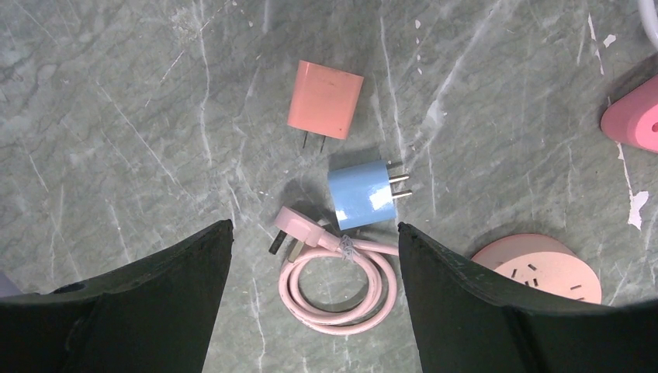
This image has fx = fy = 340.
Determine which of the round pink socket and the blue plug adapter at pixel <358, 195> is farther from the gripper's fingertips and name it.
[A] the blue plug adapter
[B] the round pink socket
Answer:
[B]
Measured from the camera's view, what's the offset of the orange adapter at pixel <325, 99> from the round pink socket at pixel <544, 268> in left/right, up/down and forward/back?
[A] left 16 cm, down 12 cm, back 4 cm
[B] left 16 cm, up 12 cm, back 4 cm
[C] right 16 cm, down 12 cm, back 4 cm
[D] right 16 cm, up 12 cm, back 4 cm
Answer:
[B]
